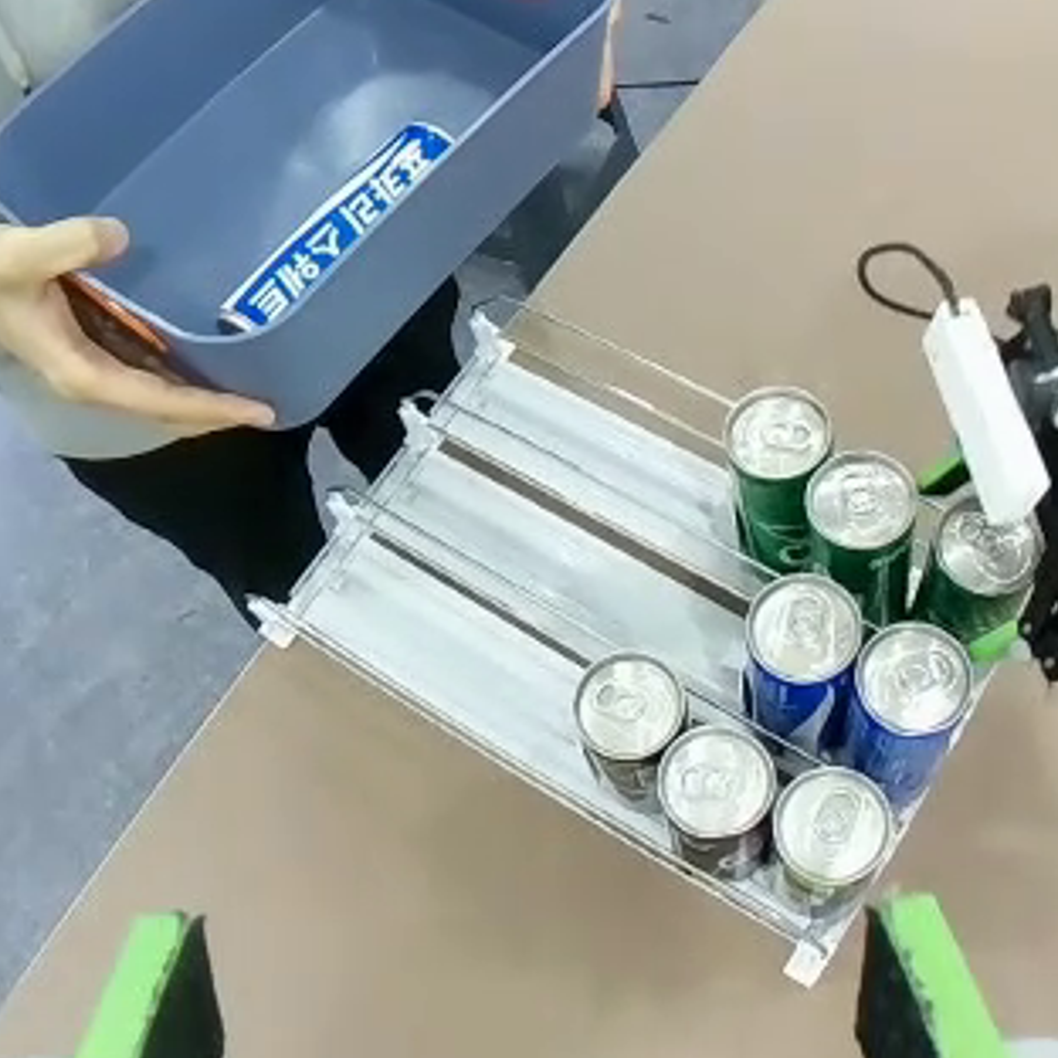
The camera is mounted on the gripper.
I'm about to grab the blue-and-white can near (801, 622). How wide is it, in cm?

4.5 cm

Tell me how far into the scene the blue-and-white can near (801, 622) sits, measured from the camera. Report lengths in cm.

53.0 cm

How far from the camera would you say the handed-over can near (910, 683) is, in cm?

50.9 cm

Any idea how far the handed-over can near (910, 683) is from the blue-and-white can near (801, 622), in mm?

55 mm

